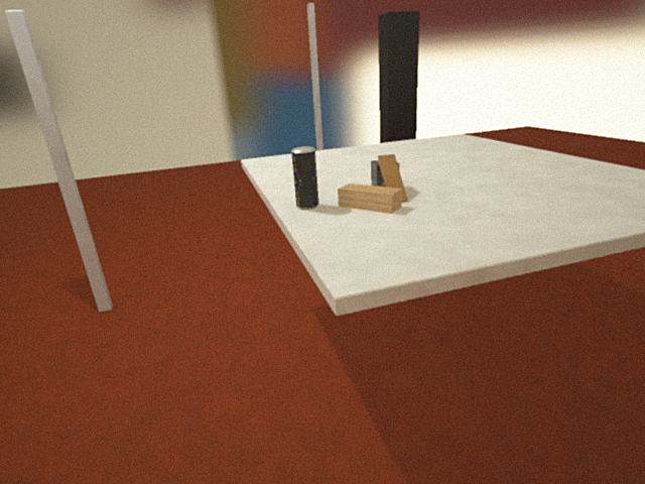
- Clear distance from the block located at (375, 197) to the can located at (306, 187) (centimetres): 4.5
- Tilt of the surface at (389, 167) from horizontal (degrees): 40
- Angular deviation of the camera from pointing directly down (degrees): 68
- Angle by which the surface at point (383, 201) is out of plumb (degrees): 0
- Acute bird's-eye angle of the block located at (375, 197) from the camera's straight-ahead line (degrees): 55
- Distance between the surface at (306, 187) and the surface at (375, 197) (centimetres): 15.4
